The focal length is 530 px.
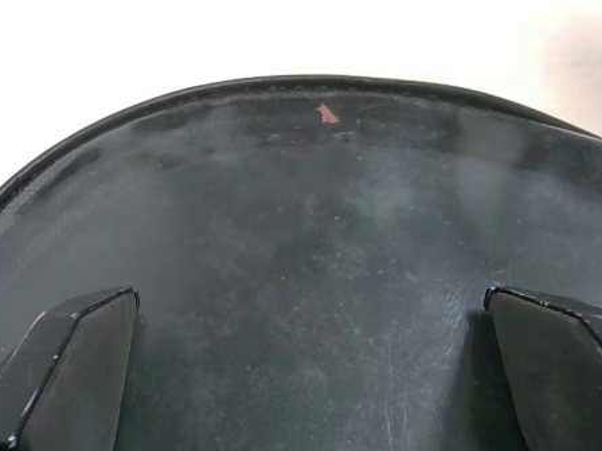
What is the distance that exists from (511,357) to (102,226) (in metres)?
0.090

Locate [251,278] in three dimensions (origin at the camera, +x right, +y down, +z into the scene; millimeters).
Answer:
(-11, 11, 113)

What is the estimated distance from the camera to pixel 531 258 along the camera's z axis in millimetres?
118

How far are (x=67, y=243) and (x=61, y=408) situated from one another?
0.061 m

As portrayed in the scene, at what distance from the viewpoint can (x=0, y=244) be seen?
0.112 meters

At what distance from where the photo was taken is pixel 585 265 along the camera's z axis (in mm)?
116

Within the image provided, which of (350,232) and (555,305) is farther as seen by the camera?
(350,232)

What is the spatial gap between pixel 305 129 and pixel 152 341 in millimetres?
66

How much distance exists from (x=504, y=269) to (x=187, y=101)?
86mm

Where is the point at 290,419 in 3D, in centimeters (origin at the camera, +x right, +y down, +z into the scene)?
(-0.2, 3.6, 9.6)

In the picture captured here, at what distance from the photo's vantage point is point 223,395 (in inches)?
3.85

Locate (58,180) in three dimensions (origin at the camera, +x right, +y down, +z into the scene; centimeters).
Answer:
(-5.7, -1.1, 12.2)

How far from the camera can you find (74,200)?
122 millimetres

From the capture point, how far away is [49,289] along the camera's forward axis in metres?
0.110

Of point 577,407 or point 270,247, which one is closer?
point 577,407

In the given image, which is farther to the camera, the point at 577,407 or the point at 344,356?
the point at 344,356

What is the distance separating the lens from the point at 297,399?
0.321 feet

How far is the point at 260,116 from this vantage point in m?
0.138

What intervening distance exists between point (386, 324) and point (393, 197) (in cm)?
3.3

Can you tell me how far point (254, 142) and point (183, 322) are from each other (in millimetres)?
51

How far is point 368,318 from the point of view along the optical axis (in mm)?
108
